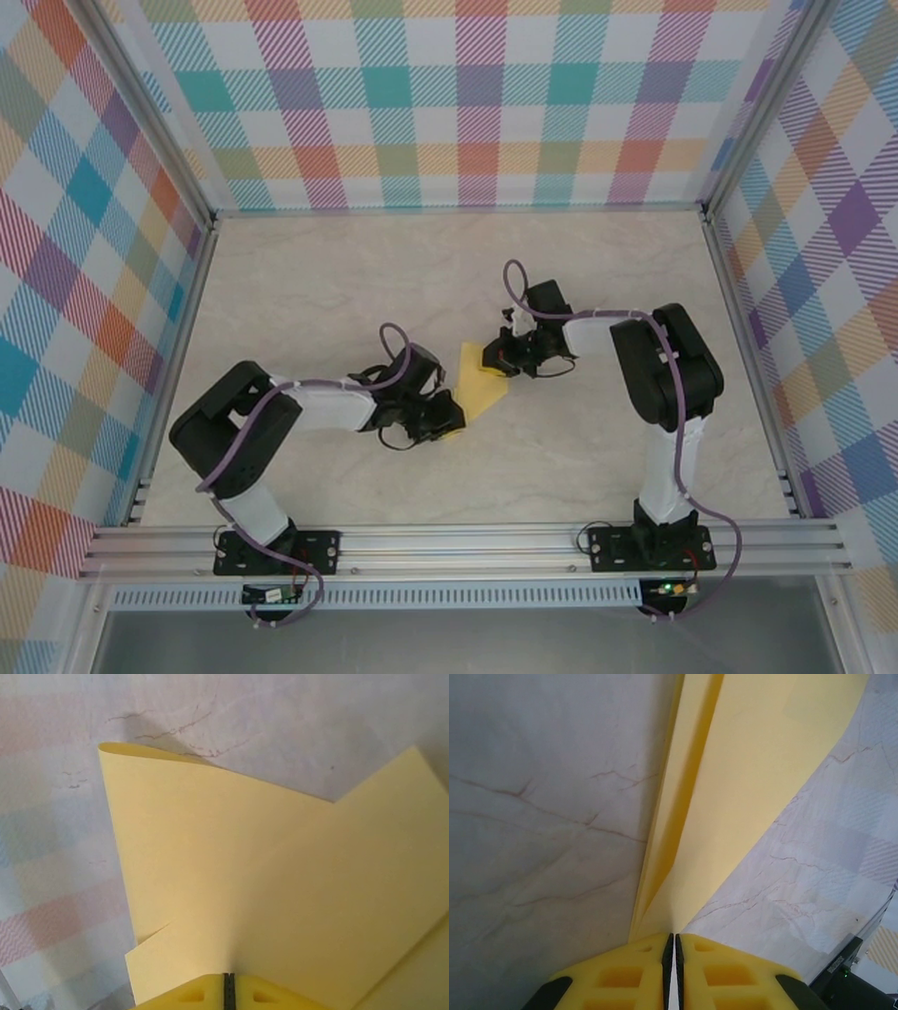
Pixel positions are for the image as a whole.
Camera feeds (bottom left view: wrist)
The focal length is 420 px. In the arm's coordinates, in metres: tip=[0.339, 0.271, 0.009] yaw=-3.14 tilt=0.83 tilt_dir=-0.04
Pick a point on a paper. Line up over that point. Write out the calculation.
Paper: pixel (315, 883)
Spot straight below the gripper: (241, 991)
Gap right in the image ~ 0.019 m
Gap up in the image ~ 0.037 m
Image right, in the arm's axes = (cos(yaw), sin(yaw)) = (cos(-3.14), sin(-3.14)) = (-1.000, -0.002)
Image up, in the arm's axes = (-sin(yaw), cos(yaw)) = (0.002, -1.000)
Move = gap right * image right + gap up * image up = 0.019 * (-1.000, -0.002) + 0.037 * (0.002, -1.000) = (-0.019, -0.037) m
Goal = tip + move = (0.339, 0.271) + (-0.019, -0.037) = (0.320, 0.234) m
Distance to move = sqrt((-0.019)**2 + (-0.037)**2) = 0.042 m
Lined up to begin with (within 0.02 m)? 0.042 >= 0.02, so no
